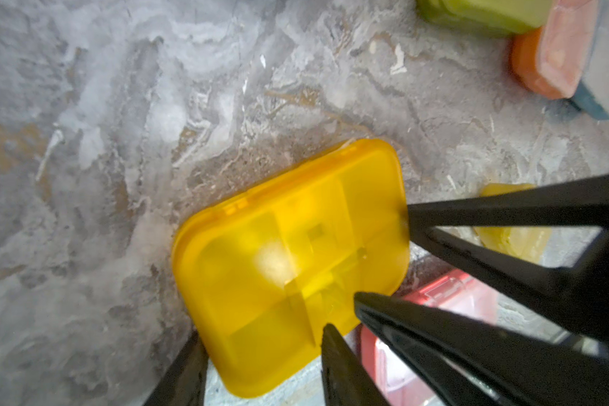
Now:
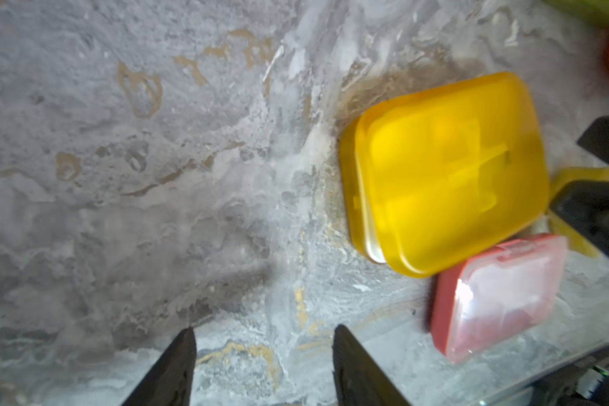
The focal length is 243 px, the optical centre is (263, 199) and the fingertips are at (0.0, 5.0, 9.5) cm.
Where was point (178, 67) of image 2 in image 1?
out of view
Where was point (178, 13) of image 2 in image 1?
out of view
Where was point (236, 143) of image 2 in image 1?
[10, 270]
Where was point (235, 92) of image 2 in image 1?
out of view
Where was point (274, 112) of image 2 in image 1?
[67, 215]
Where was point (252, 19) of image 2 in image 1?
out of view
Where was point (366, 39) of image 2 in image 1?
[197, 99]
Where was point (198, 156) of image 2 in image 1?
out of view
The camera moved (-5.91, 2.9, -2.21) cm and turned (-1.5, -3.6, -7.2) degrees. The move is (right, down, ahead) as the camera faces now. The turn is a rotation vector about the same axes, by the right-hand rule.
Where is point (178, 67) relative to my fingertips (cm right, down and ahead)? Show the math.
Same point in image 1: out of view, so can't triangulate
Estimated depth ≈ 8.4 cm
Right of the camera ≈ -2.9 cm
Down from the camera ≈ -4.3 cm
Offset = (right, down, depth) - fingertips = (-2.9, -4.3, 8.4) - (0.0, 5.0, 9.5) = (-2.9, -9.3, -1.1) cm
If I closed now, would that point be between the fingertips? no
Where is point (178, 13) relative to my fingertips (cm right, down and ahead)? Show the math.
Same point in image 1: out of view, so can't triangulate
Estimated depth ≈ 8.1 cm
Right of the camera ≈ -2.8 cm
Down from the camera ≈ -5.8 cm
Offset = (right, down, depth) - fingertips = (-2.8, -5.8, 8.1) - (0.0, 5.0, 9.5) = (-2.8, -10.8, -1.4) cm
If I closed now, would that point be between the fingertips? no
